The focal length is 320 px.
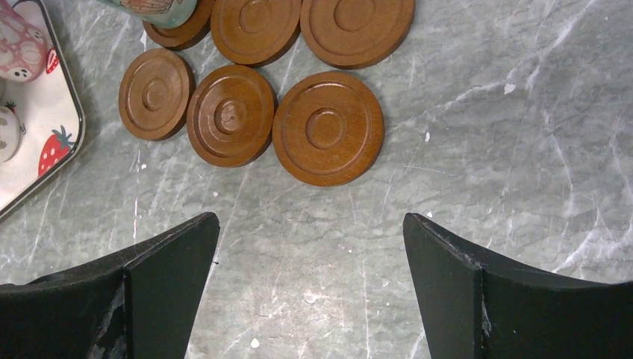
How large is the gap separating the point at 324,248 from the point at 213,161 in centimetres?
15.1

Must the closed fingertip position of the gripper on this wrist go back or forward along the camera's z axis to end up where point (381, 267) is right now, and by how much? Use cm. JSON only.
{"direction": "forward", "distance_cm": 14.2}

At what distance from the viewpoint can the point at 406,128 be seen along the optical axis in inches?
11.46

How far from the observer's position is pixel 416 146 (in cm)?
28.7

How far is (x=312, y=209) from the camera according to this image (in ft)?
1.038

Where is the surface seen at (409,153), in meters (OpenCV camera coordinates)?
(0.078, -0.022, 0.289)

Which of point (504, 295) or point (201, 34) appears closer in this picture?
point (504, 295)

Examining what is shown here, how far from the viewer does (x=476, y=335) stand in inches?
3.15

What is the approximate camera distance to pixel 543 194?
0.253 meters

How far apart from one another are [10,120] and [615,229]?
2.335 feet

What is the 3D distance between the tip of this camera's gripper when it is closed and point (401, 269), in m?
0.168

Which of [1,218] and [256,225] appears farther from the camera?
[1,218]

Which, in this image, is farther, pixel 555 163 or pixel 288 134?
pixel 288 134

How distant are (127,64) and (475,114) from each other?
0.415 metres

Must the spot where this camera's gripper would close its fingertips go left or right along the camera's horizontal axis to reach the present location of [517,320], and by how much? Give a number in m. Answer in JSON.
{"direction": "right", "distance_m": 0.044}

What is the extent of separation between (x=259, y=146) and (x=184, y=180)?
109mm

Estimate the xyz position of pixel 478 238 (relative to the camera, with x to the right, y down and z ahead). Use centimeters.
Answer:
(12.9, 5.0, 26.6)

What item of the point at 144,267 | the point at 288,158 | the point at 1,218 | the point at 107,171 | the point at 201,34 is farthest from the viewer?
the point at 1,218

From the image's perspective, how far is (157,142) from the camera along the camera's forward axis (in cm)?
38.7

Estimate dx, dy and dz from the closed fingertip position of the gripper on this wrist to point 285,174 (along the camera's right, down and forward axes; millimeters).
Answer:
(-32, -22, 179)

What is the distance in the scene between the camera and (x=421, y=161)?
285 mm

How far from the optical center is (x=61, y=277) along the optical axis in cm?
7.6

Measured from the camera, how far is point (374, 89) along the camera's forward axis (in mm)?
303

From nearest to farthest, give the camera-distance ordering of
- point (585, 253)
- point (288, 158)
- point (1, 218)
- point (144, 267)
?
point (144, 267) → point (585, 253) → point (288, 158) → point (1, 218)

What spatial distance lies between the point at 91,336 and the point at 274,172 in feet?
0.876

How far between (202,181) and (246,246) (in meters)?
0.090

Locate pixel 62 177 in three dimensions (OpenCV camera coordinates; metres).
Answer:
(-0.359, -0.001, 0.442)
